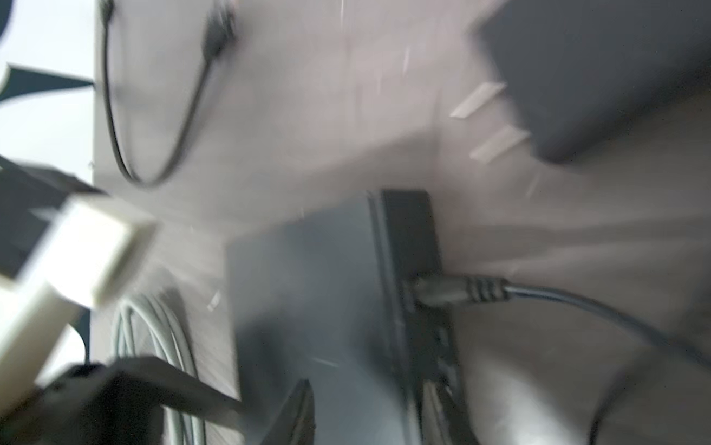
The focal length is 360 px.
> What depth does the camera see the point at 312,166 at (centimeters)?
17
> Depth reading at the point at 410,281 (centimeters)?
11
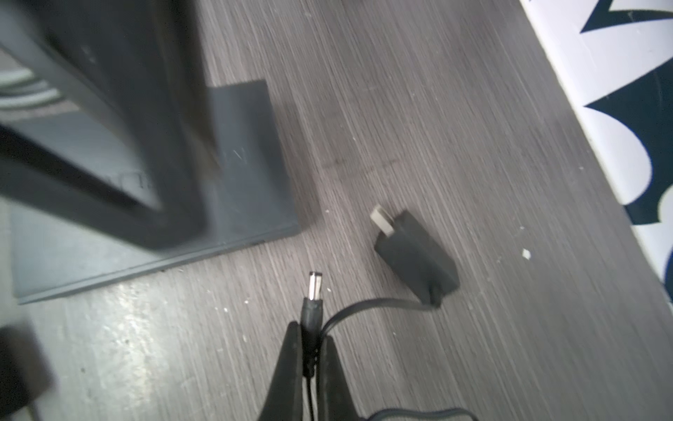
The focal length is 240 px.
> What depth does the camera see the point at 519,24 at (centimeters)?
24
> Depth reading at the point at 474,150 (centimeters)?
21
